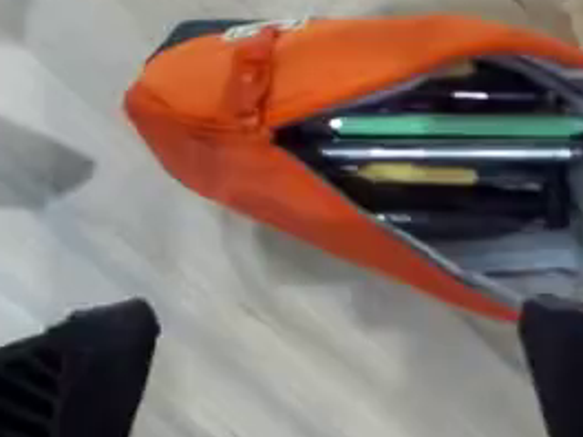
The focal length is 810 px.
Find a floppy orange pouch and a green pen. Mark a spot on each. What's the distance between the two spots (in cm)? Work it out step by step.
Floppy orange pouch: pixel (246, 96), depth ~ 31.6 cm
Green pen: pixel (407, 124), depth ~ 36.7 cm
Offset in the image plane ~ 6.8 cm
Depth offset = 36.7 - 31.6 = 5.1 cm
Straight-line distance = sqrt(offset in the image plane**2 + depth offset**2) = sqrt(6.8**2 + 5.1**2) = 8.5 cm
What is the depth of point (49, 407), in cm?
14.8
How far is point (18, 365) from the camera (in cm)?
15.7
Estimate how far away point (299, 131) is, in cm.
37.3
